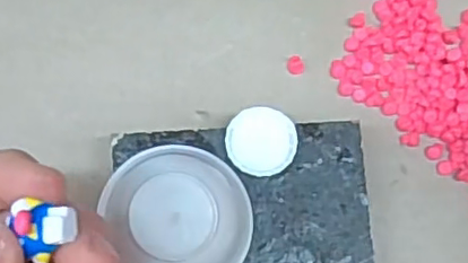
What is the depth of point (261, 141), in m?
0.254
